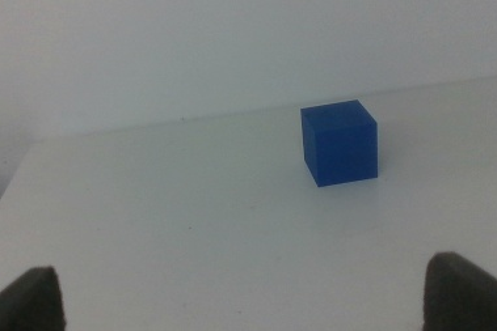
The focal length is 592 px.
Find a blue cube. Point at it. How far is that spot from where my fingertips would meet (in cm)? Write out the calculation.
Where the fingertips would meet: at (254, 296), depth ~ 11.9 cm
Blue cube: at (342, 142), depth ~ 47.2 cm
Ahead = object depth - fingertip depth = 47.2 - 11.9 = 35.3 cm
Right of the fingertips ~ 8.1 cm
Down from the fingertips ~ -3.9 cm
Straight-line distance = sqrt(ahead**2 + right**2 + down**2) = sqrt(35.3**2 + 8.1**2 + (-3.9)**2) = 36.4 cm
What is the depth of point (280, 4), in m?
0.606
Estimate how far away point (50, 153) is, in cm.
63.7
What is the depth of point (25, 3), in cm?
59.6
